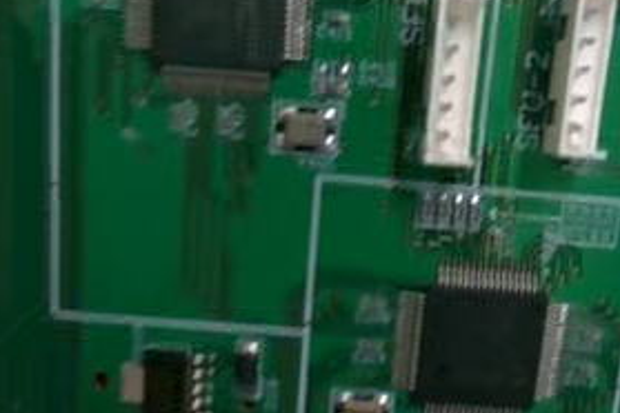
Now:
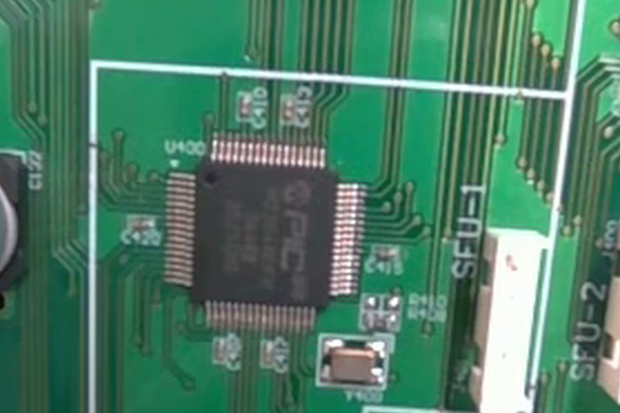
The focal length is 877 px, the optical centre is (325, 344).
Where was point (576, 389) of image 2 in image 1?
[521, 159]
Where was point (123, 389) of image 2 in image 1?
[84, 156]
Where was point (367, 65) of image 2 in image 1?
out of view
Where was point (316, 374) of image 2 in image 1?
[270, 141]
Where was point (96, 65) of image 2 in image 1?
out of view
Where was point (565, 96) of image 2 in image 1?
out of view
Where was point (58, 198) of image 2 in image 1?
out of view
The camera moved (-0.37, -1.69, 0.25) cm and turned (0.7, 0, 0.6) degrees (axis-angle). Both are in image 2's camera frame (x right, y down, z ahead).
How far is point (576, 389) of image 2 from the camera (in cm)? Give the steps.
Same point in image 1: (521, 159)
Lens distortion: small
Corrected for the turn = (521, 159) rotated by (-0.7, 0, -0.6) degrees = (519, 168)
Shift in y = 168 - 389 = -221 px
Pixels from centre = 168 - 344 = -176 px
Depth = (focal length × move down - pixels from centre × move ahead) / shift = (877 × (-1.69) - (-176) × 0.25) / (-221) = (-1482.13 - (-44)) / (-221) = -1438.13 / (-221) = 6.5 cm
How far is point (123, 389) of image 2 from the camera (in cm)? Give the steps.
Same point in image 1: (84, 156)
Lens distortion: small
Corrected for the turn = (84, 156) rotated by (-0.7, 0, -0.6) degrees = (83, 170)
Shift in y = 170 - 389 = -219 px
Pixels from centre = 170 - 344 = -174 px
Depth = (focal length × move down - pixels from centre × move ahead) / shift = (877 × (-1.69) - (-174) × 0.25) / (-219) = (-1482.13 - (-43.5)) / (-219) = -1438.63 / (-219) = 6.6 cm
